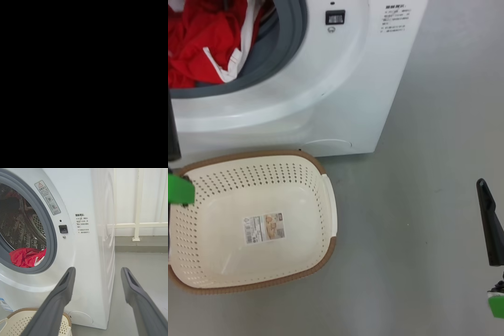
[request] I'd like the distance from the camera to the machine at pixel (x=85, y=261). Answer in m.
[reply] 0.329 meters
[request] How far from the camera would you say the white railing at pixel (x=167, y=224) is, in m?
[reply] 1.055 meters
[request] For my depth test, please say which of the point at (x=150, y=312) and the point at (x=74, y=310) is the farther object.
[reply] the point at (x=74, y=310)
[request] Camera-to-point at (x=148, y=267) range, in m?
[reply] 0.861 meters
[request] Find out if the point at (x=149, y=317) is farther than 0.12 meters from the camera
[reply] no
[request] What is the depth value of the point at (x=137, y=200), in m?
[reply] 1.046 meters
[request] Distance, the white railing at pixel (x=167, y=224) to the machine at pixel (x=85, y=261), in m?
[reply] 1.123 meters
